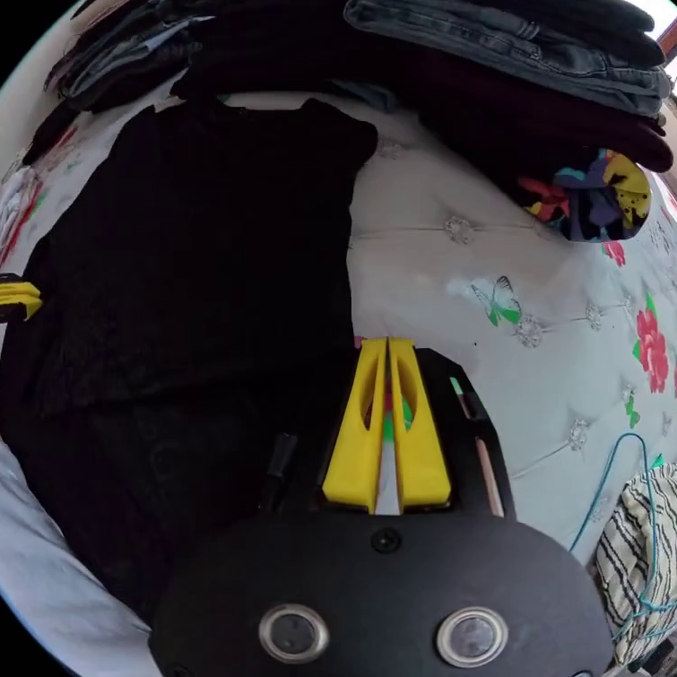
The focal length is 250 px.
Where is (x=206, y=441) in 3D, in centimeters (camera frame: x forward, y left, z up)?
(17.3, 10.4, -7.8)

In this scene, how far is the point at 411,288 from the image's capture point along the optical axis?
0.207m

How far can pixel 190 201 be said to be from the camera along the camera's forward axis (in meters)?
0.224

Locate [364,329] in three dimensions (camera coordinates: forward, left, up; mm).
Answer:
(199, -21, 7)

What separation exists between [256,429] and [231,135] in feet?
1.086

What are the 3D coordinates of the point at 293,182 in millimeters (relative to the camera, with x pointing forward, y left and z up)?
(219, 48, 151)

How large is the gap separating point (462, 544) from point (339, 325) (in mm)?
167

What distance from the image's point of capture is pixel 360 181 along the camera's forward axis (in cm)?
23.5

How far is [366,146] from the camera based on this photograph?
0.705 feet

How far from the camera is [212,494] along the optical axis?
163 mm

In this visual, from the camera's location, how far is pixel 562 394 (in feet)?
0.604

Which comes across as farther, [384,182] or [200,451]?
[384,182]

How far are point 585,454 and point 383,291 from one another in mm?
285

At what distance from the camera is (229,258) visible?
0.206 metres

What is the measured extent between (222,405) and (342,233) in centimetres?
17.4

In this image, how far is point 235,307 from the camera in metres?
0.196

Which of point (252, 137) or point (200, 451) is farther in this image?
point (252, 137)

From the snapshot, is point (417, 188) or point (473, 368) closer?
point (473, 368)

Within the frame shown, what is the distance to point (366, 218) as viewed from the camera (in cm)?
22.4

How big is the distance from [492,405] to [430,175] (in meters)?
0.255

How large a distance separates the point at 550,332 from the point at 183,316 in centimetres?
35.0
